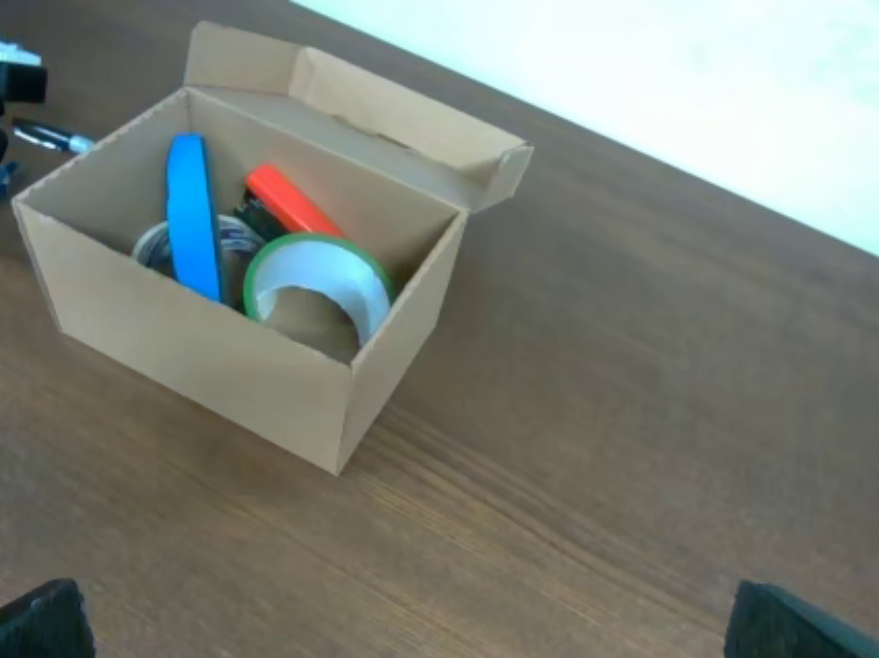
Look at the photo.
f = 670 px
Q: Tell me the sideways offset of the blue tape roll @ (188, 207) relative to the end effector. No need to be exact. Reply in plain English.
A: Roughly 0.13 meters to the left.
Q: What forward advance puts the fingertips level with the blue tape roll @ (188, 207)? No need to be exact. Reply in plain English.
A: Approximately 0.30 meters.
